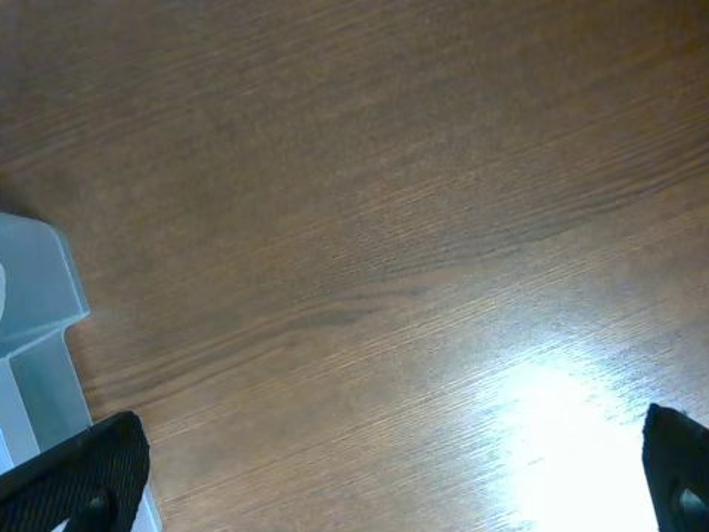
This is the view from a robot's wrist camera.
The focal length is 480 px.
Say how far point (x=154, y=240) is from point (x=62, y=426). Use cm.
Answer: 13.1 centimetres
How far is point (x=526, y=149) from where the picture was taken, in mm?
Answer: 334 millimetres
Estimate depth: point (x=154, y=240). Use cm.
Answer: 32.4 centimetres
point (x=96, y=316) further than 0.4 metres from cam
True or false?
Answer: False
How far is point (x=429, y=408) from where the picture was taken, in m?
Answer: 0.340 metres
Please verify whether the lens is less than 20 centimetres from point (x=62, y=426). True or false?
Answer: False
